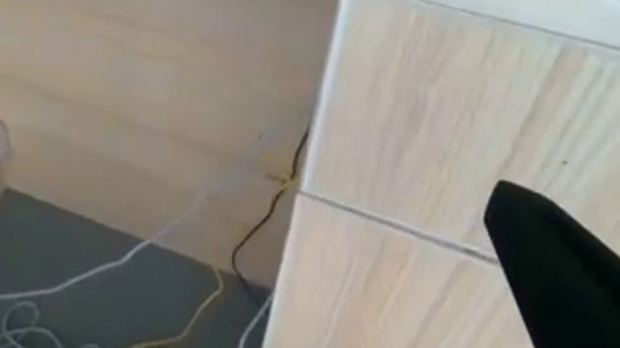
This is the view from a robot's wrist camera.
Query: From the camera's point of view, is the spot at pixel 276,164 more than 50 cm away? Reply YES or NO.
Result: YES
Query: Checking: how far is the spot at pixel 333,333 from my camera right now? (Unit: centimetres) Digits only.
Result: 45.2
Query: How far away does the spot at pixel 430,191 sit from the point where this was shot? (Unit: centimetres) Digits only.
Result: 33.8
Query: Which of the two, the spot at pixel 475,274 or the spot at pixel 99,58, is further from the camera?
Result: spot at pixel 99,58
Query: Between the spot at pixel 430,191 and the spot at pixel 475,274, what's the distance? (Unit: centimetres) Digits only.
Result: 6.4
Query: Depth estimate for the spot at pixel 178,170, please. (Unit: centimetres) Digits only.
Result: 118.5
